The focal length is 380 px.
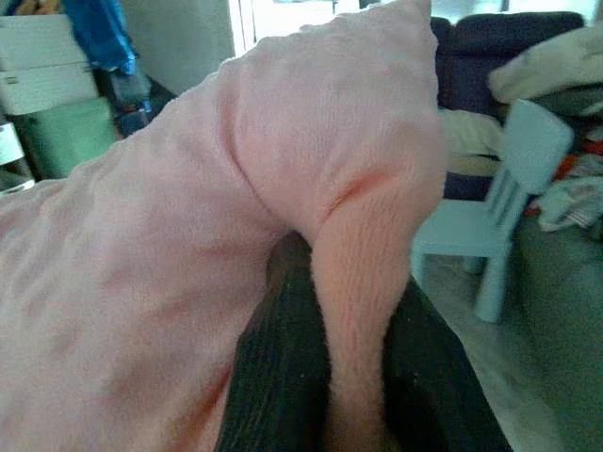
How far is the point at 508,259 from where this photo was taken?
3.416 feet

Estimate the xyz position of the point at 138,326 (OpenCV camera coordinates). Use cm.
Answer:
(-3.7, 2.3, 8.6)

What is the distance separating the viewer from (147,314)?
0.288ft

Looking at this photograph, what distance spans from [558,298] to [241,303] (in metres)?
0.913

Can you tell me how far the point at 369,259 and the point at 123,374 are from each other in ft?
0.189

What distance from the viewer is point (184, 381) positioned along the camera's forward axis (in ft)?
0.261

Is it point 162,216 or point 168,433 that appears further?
point 162,216

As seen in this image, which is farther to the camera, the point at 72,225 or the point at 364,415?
the point at 72,225

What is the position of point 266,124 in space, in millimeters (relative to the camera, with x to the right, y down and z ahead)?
(-9, -26, 98)

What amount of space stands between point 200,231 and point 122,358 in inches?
1.37

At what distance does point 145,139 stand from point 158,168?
2.0 cm

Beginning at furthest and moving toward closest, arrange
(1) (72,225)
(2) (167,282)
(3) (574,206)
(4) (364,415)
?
(3) (574,206) > (1) (72,225) > (2) (167,282) > (4) (364,415)

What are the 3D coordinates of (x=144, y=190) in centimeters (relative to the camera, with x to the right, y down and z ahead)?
(-4.6, -1.0, 10.9)

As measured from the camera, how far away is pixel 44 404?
0.268 ft

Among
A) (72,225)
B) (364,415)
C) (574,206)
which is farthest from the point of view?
(574,206)

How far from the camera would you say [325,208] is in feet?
0.255

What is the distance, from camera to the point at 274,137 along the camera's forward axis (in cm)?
9.4

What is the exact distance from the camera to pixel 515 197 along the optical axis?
1001 millimetres

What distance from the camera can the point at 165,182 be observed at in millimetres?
108

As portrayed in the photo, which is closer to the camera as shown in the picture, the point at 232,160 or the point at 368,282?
the point at 368,282

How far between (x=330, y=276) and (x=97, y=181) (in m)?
0.102

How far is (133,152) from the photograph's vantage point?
4.94 inches
